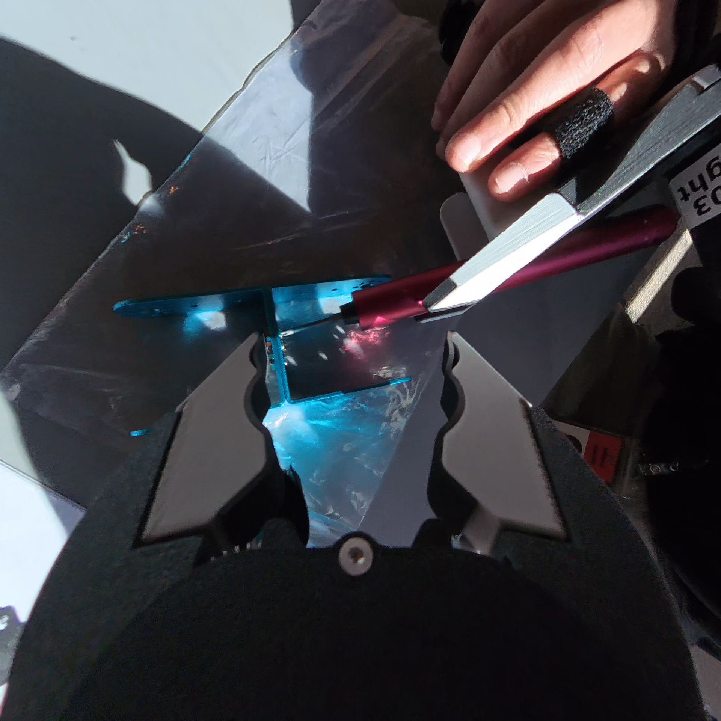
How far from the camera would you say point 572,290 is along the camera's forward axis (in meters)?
0.208

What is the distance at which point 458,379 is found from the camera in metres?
0.101

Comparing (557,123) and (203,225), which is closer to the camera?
(557,123)

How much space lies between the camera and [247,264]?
0.529 ft

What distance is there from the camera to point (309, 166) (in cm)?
17.5

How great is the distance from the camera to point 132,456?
0.073 meters

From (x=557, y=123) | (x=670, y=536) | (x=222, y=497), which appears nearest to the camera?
(x=222, y=497)

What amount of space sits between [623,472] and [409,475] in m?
0.310

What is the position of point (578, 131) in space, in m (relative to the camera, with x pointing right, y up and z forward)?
(0.085, 0.090, 0.119)

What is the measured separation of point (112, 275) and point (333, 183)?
12.5 cm

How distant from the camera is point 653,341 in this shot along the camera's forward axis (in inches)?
16.02

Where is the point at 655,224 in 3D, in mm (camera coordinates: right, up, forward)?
(137, 63, 141)

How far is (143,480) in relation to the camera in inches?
2.67

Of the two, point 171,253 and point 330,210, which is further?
point 330,210

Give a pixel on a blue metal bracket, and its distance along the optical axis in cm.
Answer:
(282, 377), 13.8 cm

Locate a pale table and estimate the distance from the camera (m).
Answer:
(163, 42), 0.163 m

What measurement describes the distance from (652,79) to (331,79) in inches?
6.27

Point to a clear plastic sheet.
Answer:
(265, 128)

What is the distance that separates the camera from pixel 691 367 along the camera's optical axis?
1.106ft

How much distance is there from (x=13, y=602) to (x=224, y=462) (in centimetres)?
14.2
